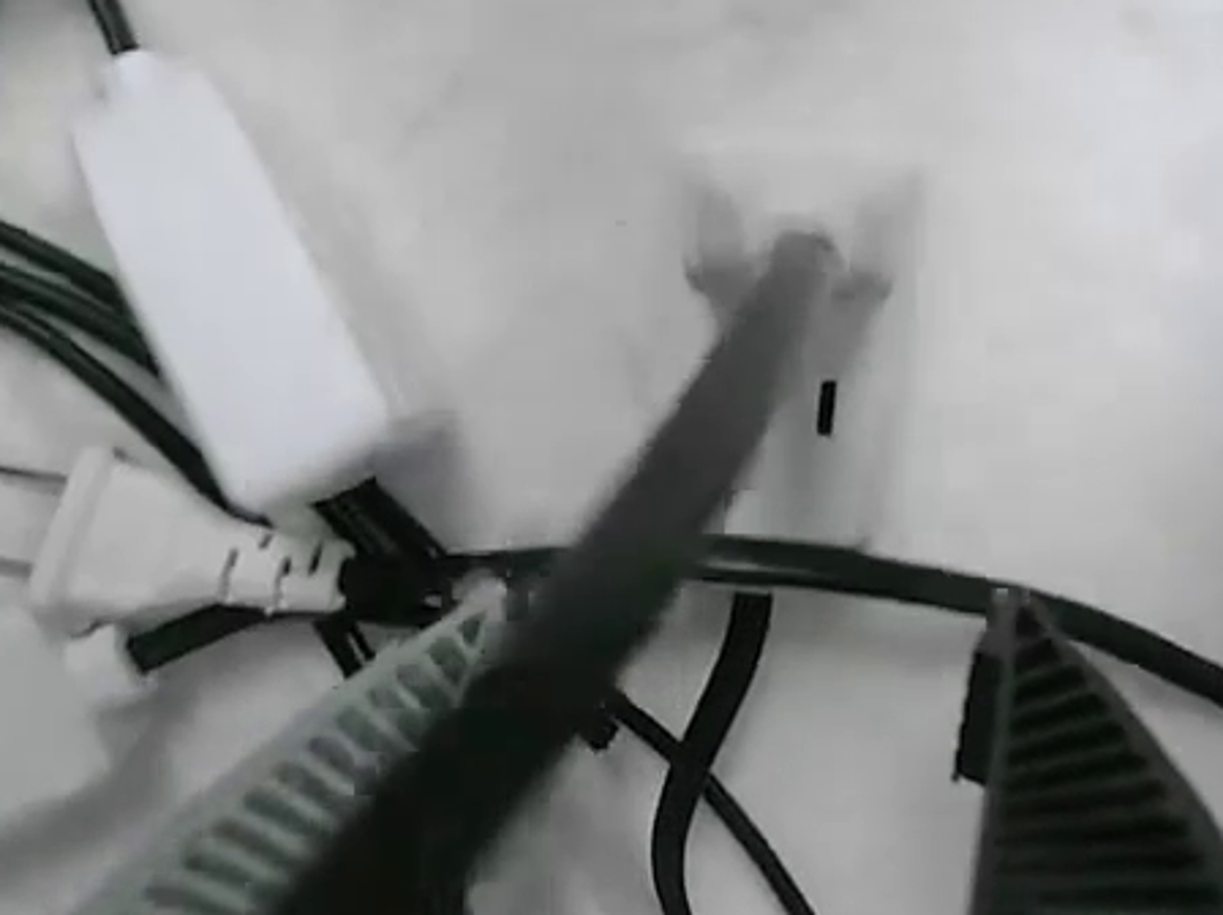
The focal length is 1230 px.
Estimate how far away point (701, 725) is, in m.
0.169
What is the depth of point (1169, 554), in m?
0.159
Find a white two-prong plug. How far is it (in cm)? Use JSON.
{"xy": [137, 551], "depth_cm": 16.1}
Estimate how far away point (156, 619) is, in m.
0.169
